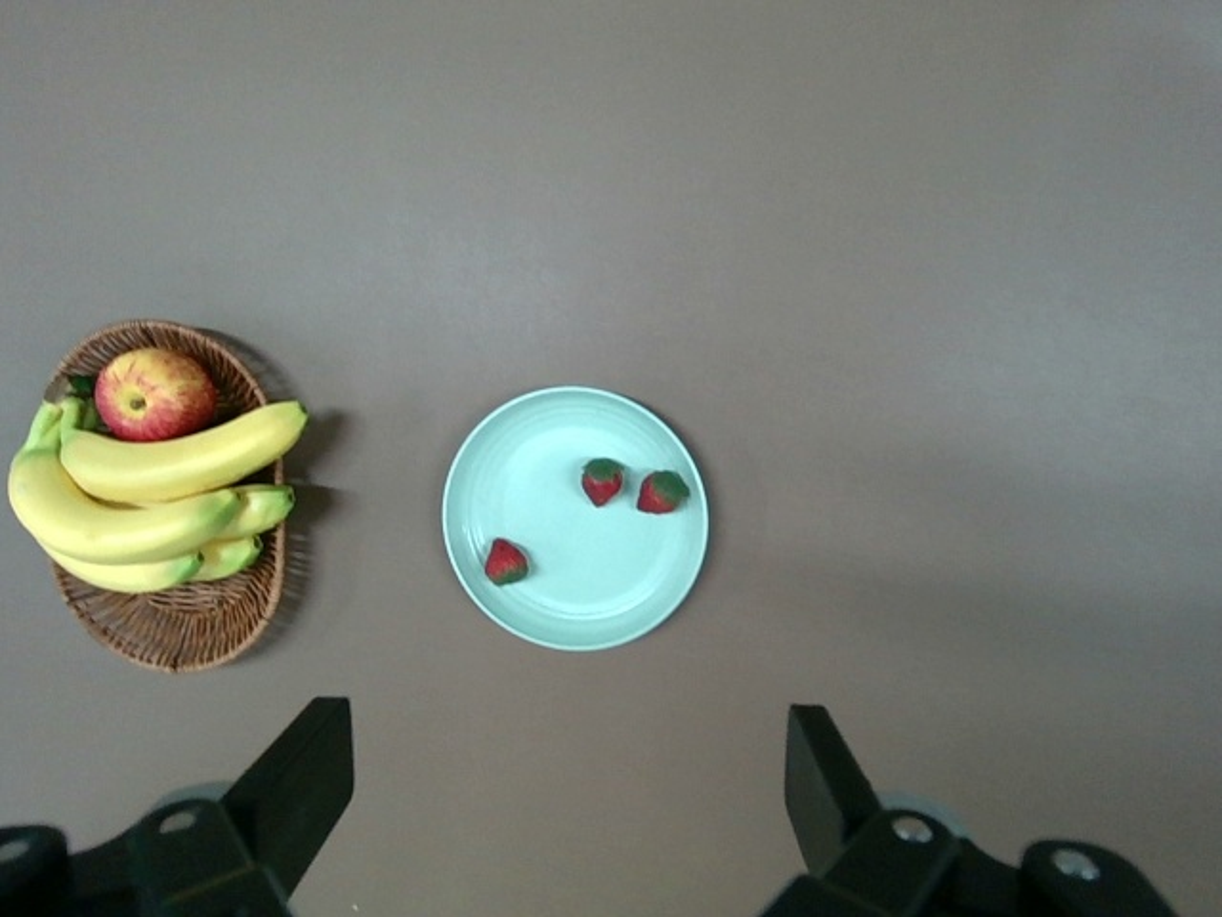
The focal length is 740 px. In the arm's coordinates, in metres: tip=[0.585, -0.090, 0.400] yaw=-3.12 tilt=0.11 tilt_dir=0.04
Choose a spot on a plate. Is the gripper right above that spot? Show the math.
Plate: pixel (573, 574)
Spot straight below the gripper: (658, 506)
Offset right in the picture ≈ -0.068 m
Offset up in the picture ≈ -0.057 m
Picture right, in the arm's axes = (cos(yaw), sin(yaw)) = (cos(-3.12), sin(-3.12)) = (-1.000, -0.022)
Picture up, in the arm's axes = (-sin(yaw), cos(yaw)) = (0.022, -1.000)
Move = offset right × picture right + offset up × picture up = -0.068 × (-1.000, -0.022) + (-0.057) × (0.022, -1.000) = (0.067, 0.058) m
Target = tip + move = (0.585, -0.090) + (0.067, 0.058) = (0.652, -0.032) m
Length of the move = √(0.067² + 0.058²) = 0.089 m
Lined up (within 0.02 m)? 0.089 ≥ 0.02, so no
